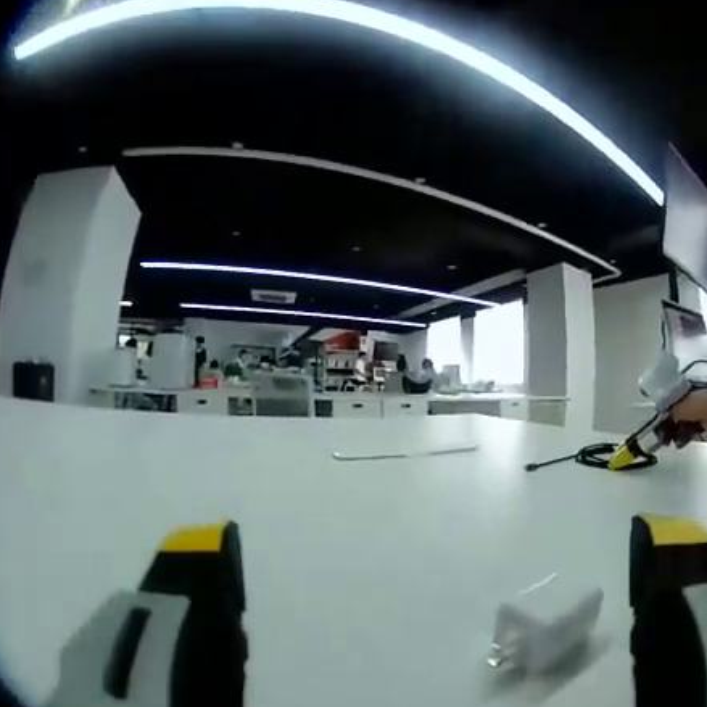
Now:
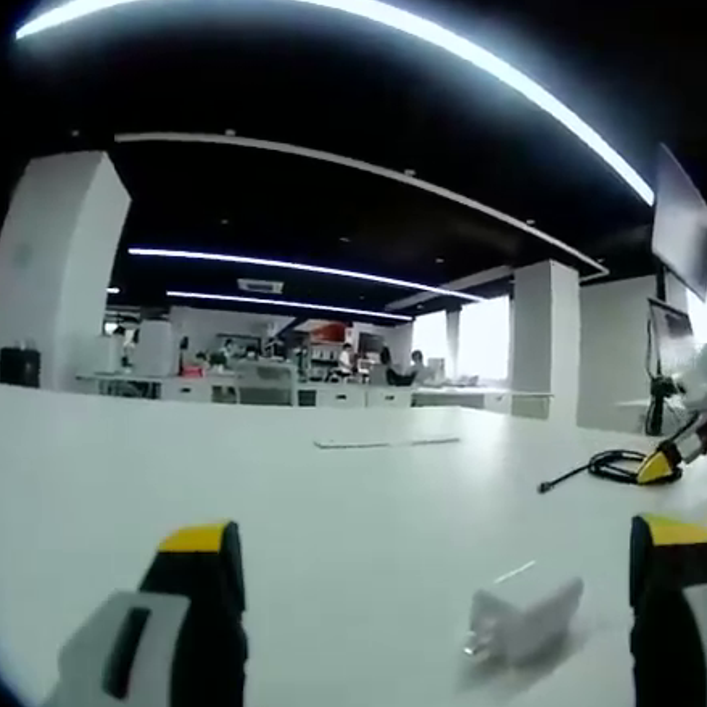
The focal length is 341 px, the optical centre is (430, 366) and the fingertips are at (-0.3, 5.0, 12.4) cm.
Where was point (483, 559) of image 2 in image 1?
[503, 571]
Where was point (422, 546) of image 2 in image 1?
[443, 559]
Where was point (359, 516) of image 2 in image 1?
[378, 528]
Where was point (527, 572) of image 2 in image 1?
[549, 584]
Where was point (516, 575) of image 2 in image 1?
[538, 588]
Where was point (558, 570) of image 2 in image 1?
[578, 581]
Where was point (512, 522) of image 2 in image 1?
[532, 532]
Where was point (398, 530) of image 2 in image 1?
[418, 543]
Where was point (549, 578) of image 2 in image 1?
[571, 589]
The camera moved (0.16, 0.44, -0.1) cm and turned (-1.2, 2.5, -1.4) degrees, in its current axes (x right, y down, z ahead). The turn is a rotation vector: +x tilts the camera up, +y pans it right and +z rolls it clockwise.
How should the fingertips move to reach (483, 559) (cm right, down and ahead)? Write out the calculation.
Same point in image 1: (503, 571)
Lens distortion: too large to triangulate
Estimated depth ≈ 22.0 cm
Right of the camera ≈ 4.0 cm
Down from the camera ≈ 14.2 cm
Offset = (right, down, depth) - fingertips = (4.0, 14.2, 22.0) - (-0.3, 5.0, 12.4) = (4.3, 9.2, 9.6) cm
Is that point where the fingertips would close? no
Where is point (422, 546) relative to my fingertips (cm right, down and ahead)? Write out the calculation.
Same point in image 1: (443, 559)
Lens distortion: too large to triangulate
Estimated depth ≈ 24.0 cm
Right of the camera ≈ -0.6 cm
Down from the camera ≈ 14.1 cm
Offset = (right, down, depth) - fingertips = (-0.6, 14.1, 24.0) - (-0.3, 5.0, 12.4) = (-0.3, 9.1, 11.6) cm
Is that point where the fingertips would close? no
